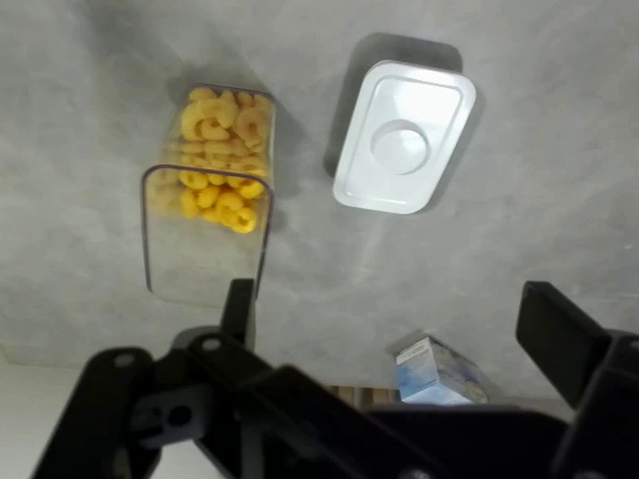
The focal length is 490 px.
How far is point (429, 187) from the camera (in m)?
0.523
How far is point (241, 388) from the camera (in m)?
0.093
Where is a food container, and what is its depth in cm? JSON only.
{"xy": [221, 138], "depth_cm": 46.4}
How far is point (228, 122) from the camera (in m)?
0.455
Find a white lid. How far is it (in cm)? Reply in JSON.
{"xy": [416, 98], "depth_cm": 45.6}
